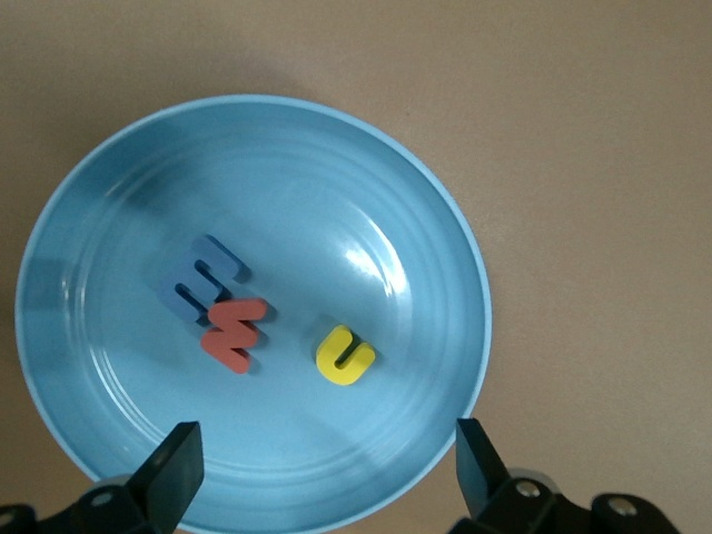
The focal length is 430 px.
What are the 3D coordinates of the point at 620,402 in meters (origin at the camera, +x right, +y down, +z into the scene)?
(0.140, 0.072, 0.229)

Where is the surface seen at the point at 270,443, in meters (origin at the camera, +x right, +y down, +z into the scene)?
(-0.042, 0.084, 0.208)

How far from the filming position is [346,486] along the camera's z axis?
20.4 centimetres

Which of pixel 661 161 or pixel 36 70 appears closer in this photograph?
pixel 36 70

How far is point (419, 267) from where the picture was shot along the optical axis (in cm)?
19.7

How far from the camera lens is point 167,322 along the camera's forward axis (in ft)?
0.642

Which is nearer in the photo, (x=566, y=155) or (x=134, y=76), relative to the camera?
(x=134, y=76)

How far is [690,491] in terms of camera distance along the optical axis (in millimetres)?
243

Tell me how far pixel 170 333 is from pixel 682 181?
10.02 inches

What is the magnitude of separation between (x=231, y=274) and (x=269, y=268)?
1.7cm

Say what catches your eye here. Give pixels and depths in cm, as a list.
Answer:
- blue plate (433, 223): 18.7 cm

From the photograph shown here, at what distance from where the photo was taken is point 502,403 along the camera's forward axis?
0.223 metres

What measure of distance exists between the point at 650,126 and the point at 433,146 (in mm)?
105

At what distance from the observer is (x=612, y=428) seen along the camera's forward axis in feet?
0.760

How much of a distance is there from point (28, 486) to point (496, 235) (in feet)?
0.852

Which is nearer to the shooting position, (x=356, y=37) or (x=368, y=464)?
(x=356, y=37)

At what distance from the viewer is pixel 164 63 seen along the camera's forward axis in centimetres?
17.9

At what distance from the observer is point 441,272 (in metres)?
0.195
